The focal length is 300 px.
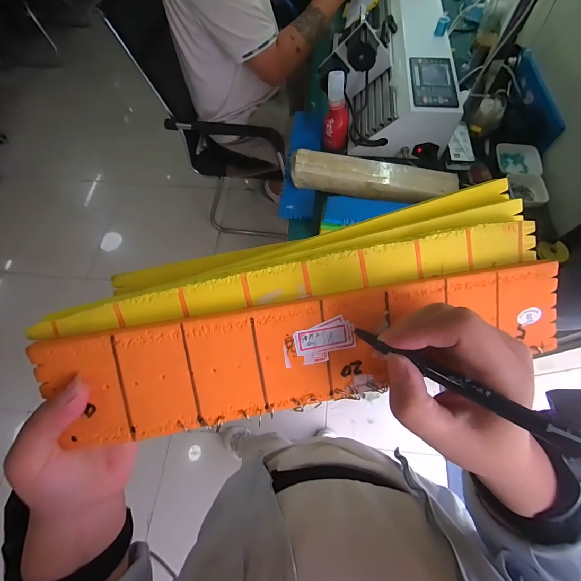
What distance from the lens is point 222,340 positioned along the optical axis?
188mm

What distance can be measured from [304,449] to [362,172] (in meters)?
0.56

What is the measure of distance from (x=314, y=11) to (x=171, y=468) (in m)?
1.63

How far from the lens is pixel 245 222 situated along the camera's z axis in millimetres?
1673

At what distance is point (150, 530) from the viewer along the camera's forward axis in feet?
3.70

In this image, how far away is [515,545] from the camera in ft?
0.68

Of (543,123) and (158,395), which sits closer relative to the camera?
(158,395)

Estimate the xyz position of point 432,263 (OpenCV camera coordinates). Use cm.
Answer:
(10.2, -1.9, 21.4)

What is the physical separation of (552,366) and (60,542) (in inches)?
46.89

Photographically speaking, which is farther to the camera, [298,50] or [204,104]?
[204,104]

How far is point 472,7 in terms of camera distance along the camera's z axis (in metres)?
0.96

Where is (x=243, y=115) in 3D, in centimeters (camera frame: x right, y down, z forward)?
(-15.9, -58.9, 100.2)

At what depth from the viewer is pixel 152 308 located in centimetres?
19.3

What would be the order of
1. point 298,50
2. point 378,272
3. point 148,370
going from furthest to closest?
point 298,50, point 378,272, point 148,370

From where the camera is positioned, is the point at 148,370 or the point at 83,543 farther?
the point at 83,543

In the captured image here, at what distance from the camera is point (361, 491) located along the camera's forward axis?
1.004ft

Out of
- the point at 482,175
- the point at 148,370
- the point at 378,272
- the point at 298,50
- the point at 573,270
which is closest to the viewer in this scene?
the point at 148,370

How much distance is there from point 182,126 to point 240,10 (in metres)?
0.39

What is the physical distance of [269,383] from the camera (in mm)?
196

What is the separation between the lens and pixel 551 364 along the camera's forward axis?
3.003 ft

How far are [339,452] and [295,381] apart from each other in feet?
0.79

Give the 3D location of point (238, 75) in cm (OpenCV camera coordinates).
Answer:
(-16.0, -67.0, 91.7)

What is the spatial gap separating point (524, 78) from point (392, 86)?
43.4cm
